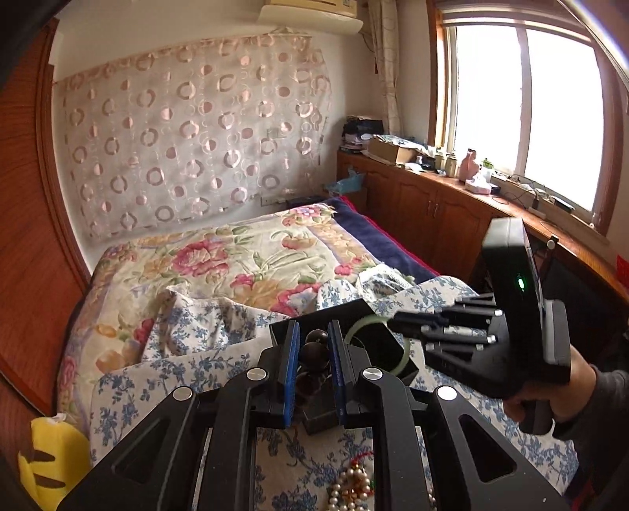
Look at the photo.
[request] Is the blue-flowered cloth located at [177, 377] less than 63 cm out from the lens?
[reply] yes
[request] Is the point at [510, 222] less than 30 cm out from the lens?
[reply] yes
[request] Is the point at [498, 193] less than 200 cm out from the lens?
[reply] yes
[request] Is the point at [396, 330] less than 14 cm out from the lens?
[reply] no
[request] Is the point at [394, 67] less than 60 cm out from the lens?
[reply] no
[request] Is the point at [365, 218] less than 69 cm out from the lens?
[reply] no
